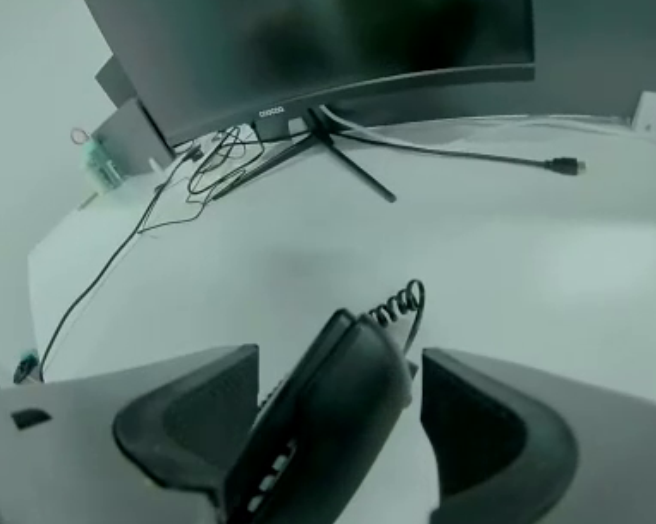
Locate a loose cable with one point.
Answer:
(469, 157)

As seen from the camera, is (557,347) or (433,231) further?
(433,231)

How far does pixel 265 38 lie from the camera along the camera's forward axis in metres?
0.23

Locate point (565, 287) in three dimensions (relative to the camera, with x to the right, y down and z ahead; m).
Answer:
(0.182, 0.025, 0.157)

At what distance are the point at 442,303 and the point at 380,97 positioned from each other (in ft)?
1.09

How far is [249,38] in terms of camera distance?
240 millimetres

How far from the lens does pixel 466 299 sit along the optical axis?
0.616 feet

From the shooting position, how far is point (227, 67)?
0.28m

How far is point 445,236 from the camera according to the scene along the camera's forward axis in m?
0.23

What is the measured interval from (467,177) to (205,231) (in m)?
0.38

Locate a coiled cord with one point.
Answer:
(404, 304)

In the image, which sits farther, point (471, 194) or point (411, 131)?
point (411, 131)

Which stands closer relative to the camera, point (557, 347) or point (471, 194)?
point (557, 347)

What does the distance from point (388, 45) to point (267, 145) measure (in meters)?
0.37

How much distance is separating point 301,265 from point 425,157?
0.22 metres

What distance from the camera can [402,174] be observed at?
1.010 feet

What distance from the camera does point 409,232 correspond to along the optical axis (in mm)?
248

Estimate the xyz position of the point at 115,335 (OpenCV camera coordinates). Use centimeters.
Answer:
(-29.4, 11.0, 30.3)

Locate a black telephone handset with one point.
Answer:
(306,463)

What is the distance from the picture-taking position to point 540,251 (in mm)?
182
